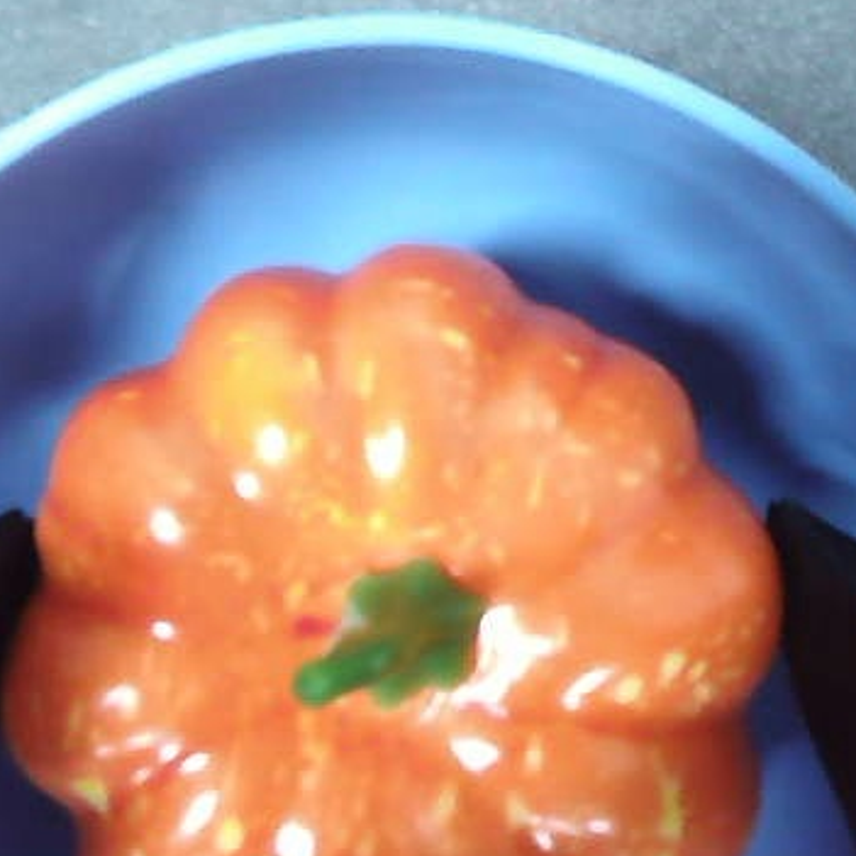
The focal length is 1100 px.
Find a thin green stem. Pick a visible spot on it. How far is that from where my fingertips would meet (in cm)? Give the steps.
Where the fingertips would meet: pixel (408, 543), depth ≈ 12.3 cm
Thin green stem: pixel (388, 632), depth ≈ 9.2 cm
Forward = object depth - fingertip depth = 9.2 - 12.3 = -3.1 cm
Right of the fingertips ≈ -0.2 cm
Down from the fingertips ≈ 0.0 cm
Total distance = √(forward² + right² + down²) = √((-3.1)² + (-0.2)² + 0.0²) = 3.1 cm
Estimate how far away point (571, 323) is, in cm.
11.2
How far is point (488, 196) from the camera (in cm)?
14.7
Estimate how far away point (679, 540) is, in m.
0.10
